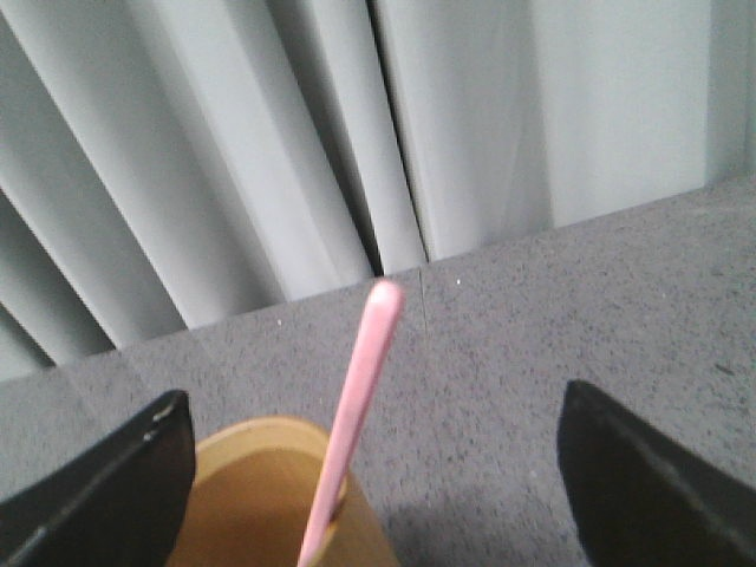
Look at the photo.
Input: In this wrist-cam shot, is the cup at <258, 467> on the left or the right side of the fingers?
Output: left
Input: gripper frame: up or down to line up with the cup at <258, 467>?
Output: down
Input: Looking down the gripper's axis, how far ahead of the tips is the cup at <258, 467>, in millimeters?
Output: 88 mm
